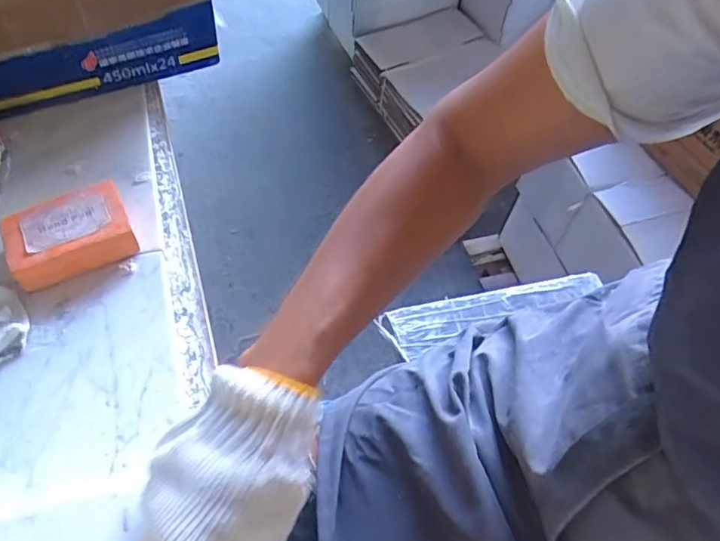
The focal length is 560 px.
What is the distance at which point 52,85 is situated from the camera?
1.746 ft

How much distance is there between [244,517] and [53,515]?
0.136m

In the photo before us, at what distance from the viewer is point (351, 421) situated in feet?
1.544

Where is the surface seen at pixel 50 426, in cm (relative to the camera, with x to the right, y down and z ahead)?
(-20.8, 10.5, 36.1)

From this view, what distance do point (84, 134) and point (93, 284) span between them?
19.6cm

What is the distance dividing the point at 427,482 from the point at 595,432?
0.445 ft

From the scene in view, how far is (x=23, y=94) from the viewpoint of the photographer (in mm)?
526

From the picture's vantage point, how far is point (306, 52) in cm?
198.2

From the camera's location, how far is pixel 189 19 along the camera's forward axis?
540mm

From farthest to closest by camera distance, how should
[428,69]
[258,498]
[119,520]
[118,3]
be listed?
[428,69], [118,3], [119,520], [258,498]

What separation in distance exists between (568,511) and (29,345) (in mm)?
377

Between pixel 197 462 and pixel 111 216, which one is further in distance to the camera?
pixel 111 216

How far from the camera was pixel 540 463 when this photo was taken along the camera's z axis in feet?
1.188

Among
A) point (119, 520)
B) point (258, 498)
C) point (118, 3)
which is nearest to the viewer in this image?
point (258, 498)

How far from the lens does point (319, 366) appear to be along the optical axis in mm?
291

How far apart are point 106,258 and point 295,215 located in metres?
1.148

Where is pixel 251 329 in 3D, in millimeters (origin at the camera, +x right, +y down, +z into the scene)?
(-264, 142, 1339)

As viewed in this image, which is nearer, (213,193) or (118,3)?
(118,3)

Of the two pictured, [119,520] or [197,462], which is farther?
[119,520]

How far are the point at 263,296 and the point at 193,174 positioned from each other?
0.478m

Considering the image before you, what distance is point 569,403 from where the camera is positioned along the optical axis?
0.371m

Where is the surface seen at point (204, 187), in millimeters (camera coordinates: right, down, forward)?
(-454, -238, 1601)

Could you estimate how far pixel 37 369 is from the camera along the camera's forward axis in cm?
38.6
